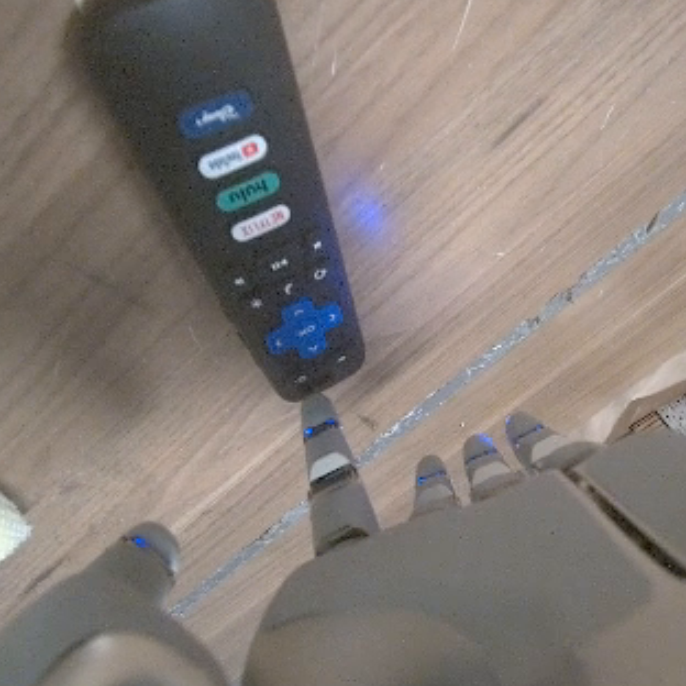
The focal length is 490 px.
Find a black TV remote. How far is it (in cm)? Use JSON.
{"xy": [181, 38], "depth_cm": 9.7}
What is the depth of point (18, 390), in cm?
15.8
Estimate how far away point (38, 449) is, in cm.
18.1
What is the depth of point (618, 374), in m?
0.46
